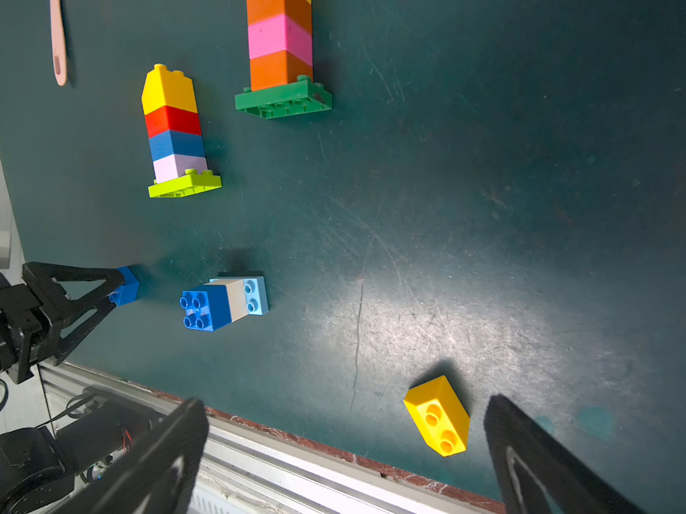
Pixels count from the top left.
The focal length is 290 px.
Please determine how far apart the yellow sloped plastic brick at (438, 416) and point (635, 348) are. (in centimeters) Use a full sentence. Between the yellow sloped plastic brick at (438, 416) and point (635, 348), the distance is 10.9 centimeters.
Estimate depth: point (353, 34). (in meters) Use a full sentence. Point (353, 34) has a depth from the camera of 0.195 meters.
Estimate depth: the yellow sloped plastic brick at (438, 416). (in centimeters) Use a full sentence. Along the camera's viewing axis, the yellow sloped plastic brick at (438, 416) is 17.8 centimeters out.
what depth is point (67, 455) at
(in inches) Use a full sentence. Measured from the camera, point (67, 455) is 14.1 inches away.
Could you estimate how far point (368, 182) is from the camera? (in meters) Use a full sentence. Point (368, 182) has a depth from the camera of 0.206 meters.
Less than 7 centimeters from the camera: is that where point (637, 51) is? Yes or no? no
